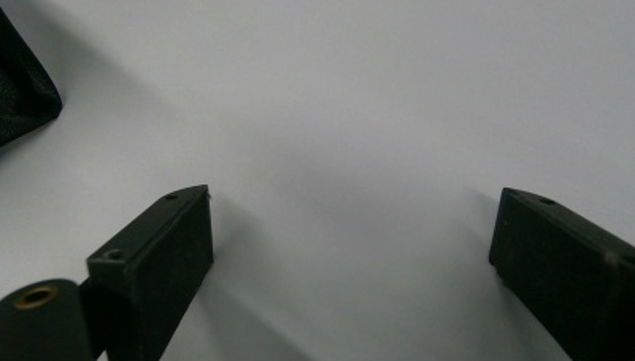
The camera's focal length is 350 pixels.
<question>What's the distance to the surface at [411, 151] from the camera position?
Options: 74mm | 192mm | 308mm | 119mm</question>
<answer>119mm</answer>
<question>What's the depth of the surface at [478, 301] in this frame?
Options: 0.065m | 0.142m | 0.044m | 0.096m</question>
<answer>0.096m</answer>
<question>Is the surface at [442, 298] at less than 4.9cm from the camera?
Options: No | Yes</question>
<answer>No</answer>
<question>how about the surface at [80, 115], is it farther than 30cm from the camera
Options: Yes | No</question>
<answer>No</answer>
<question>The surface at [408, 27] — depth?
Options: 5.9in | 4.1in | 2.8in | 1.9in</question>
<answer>5.9in</answer>
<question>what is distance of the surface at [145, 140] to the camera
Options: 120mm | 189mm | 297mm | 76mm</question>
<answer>120mm</answer>
